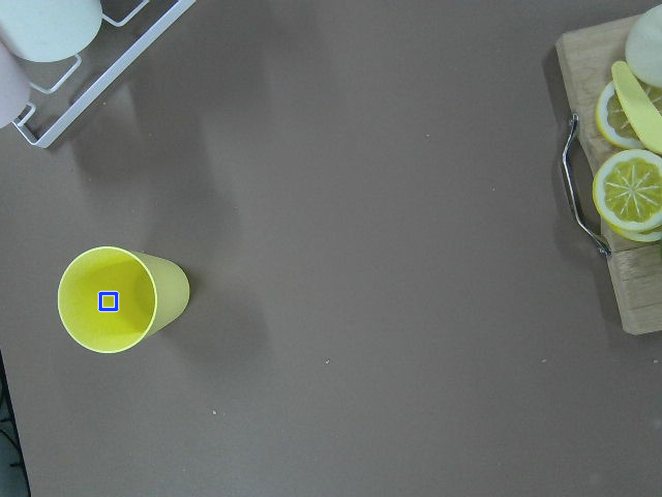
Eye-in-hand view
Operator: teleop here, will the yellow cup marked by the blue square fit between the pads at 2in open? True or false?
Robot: False.
